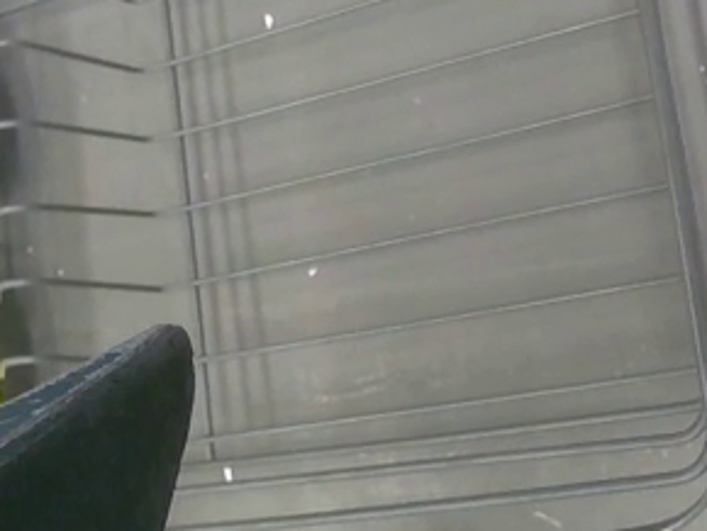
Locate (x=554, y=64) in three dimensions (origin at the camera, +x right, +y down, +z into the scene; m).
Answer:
(0.074, -0.074, 0.342)

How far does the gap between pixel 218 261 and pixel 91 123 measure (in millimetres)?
93

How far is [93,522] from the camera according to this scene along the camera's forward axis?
4.62 inches

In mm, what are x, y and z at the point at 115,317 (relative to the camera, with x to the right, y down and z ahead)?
(-101, 22, 433)

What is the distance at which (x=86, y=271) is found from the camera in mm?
442

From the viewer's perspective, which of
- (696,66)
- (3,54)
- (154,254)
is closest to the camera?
(696,66)

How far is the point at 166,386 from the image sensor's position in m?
0.14

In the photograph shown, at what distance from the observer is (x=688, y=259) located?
31.7 centimetres

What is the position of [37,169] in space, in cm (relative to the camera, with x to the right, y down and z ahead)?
(-14.2, -4.5, 45.8)

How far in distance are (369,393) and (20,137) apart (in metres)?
0.21

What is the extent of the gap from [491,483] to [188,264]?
15.8cm

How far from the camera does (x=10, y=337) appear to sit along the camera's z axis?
461 mm

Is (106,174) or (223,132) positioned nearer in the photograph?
(223,132)

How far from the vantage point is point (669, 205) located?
32.1cm

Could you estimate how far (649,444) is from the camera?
322 millimetres

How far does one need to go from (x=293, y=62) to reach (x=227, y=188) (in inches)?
2.34

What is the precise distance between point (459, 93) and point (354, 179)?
54mm

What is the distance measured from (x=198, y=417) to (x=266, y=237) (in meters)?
0.08

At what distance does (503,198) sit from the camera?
350 mm

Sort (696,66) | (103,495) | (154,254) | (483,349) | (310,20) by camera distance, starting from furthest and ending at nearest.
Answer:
(154,254), (310,20), (483,349), (696,66), (103,495)

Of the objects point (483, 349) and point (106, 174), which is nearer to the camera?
point (483, 349)

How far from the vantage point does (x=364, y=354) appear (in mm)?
375

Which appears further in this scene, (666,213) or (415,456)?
(415,456)
